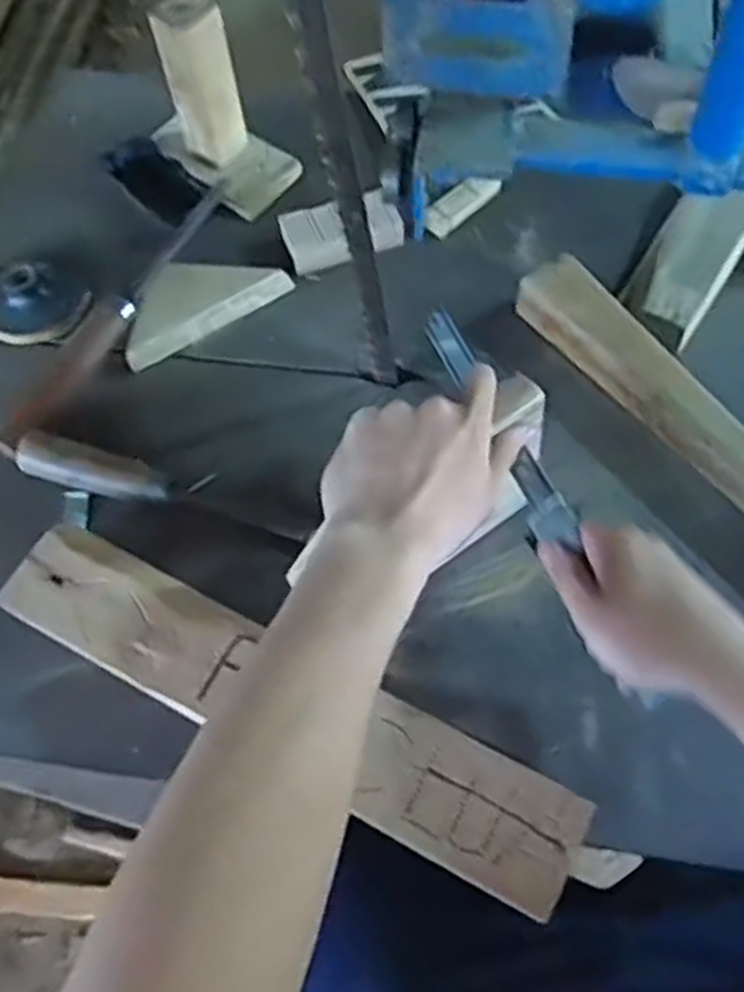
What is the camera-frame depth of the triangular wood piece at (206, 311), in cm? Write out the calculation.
Opposite edges: (124, 359), (285, 271)
Real span across the line of sight: about 15.2 cm
Apparent span = sqrt((285 - 124)^2 + (359 - 271)^2) = 183 px
Focal length: about 850 px
Distance from the camera = focal length * real span / apparent span = 850 * 15.2 / 183 = 70.6 cm
